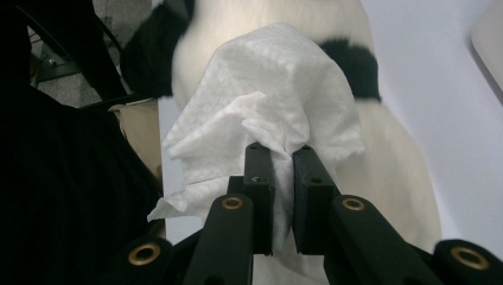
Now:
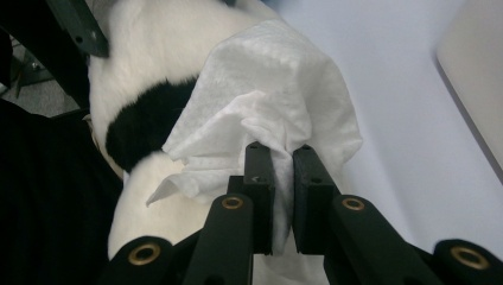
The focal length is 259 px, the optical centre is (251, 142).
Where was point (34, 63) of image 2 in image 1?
[51, 59]
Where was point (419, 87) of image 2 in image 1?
[453, 73]
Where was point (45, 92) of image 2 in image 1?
[62, 87]
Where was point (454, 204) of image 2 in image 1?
[494, 189]
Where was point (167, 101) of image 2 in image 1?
hidden
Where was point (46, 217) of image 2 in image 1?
[82, 203]
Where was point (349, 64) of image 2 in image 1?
[380, 52]
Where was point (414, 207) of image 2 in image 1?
[452, 191]
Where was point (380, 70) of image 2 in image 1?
[412, 57]
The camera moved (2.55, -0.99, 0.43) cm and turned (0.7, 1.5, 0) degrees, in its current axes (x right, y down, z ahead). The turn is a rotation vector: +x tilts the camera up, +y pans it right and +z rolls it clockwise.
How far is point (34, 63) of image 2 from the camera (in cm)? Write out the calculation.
In image 1: (51, 59)
Lens distortion: small
Corrected for the turn = (51, 59) rotated by (-0.7, -1.5, 0) degrees = (41, 61)
Parallax in x = 41 − 34 = 7 px, too small to triangulate
Depth ≈ 118.8 cm
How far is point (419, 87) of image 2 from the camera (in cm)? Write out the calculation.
In image 1: (453, 73)
Lens distortion: small
Corrected for the turn = (453, 73) rotated by (-0.7, -1.5, 0) degrees = (442, 78)
Parallax in x = 442 − 419 = 23 px
Pixels from centre = 442 − 251 = 191 px
Depth = (focal length × move right − pixels from centre × move ahead) / parallax = (259 × 2.55 − 191 × 0.43) / 23 = (660.45 − 82.13) / 23 = 578.32 / 23 = 25.1 cm
